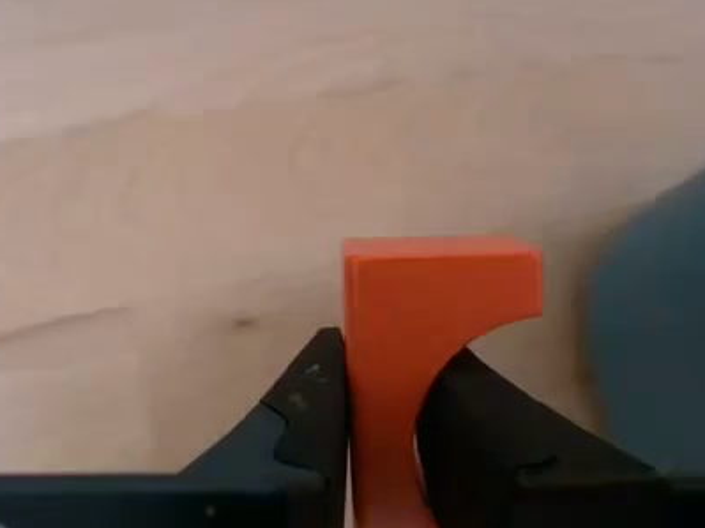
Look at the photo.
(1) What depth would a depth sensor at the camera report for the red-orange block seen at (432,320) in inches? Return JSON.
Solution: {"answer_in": 3.1}
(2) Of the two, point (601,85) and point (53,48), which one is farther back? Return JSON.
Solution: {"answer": "point (601,85)"}
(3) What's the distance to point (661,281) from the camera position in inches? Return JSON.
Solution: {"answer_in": 4.6}
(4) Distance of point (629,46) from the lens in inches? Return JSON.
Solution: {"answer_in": 6.9}
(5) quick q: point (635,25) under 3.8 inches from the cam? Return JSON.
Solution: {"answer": false}
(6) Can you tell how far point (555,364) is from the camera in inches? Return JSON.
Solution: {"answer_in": 6.1}
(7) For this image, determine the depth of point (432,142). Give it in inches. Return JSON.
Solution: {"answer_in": 6.2}
